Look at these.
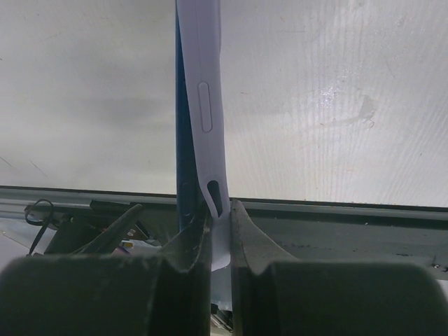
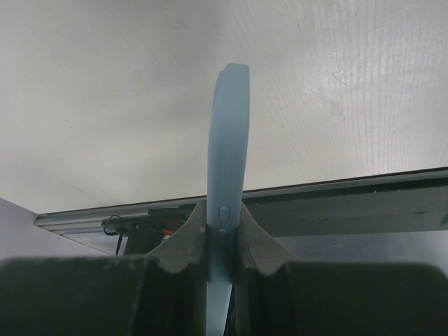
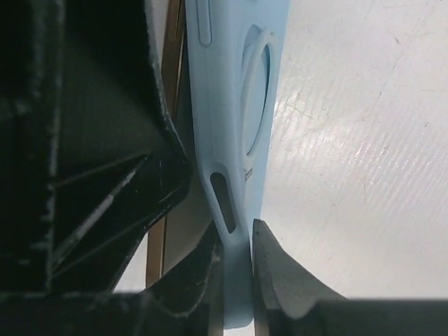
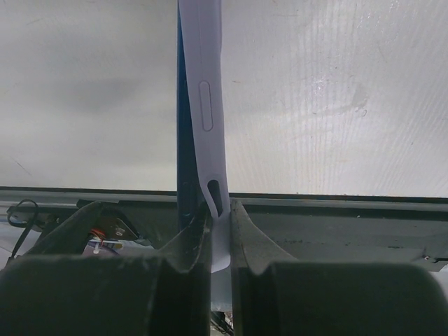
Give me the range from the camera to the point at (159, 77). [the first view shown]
19 centimetres

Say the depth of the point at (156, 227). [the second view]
50 centimetres

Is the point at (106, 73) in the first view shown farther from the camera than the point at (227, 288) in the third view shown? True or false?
True

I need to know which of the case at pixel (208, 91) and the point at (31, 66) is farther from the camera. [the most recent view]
The point at (31, 66)

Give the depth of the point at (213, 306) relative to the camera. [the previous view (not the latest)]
8 centimetres

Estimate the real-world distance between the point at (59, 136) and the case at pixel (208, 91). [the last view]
22 centimetres

